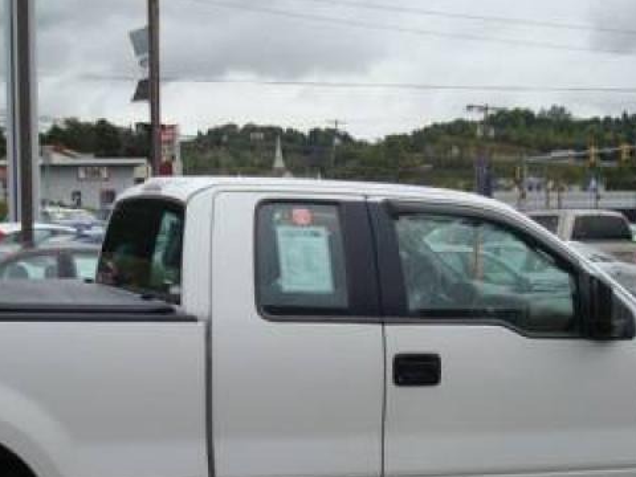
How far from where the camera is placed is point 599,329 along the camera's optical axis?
576 centimetres

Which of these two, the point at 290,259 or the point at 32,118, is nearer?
the point at 290,259

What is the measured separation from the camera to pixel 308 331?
5293mm

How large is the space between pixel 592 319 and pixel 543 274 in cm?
29

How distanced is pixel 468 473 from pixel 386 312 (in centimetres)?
77

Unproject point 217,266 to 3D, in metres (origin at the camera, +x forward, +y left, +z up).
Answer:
(5.32, 0.41, -0.12)

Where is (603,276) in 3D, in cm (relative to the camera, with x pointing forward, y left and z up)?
(592, -126, -17)

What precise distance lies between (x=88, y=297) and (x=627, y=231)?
22.8 m

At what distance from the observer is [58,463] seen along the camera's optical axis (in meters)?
4.91

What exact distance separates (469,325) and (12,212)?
29870mm

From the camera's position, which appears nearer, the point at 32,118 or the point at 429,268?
the point at 429,268

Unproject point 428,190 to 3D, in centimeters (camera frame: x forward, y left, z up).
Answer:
(598, -49, 21)

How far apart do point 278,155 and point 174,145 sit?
18231mm

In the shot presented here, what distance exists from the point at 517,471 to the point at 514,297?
2.45 ft

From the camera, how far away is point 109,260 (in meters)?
6.51

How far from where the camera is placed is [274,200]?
5.55m

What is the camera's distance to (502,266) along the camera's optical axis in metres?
5.80

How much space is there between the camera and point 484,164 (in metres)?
43.7

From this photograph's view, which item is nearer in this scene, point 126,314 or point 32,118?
point 126,314

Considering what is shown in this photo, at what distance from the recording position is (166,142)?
1499 inches

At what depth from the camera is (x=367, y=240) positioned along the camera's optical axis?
18.3ft
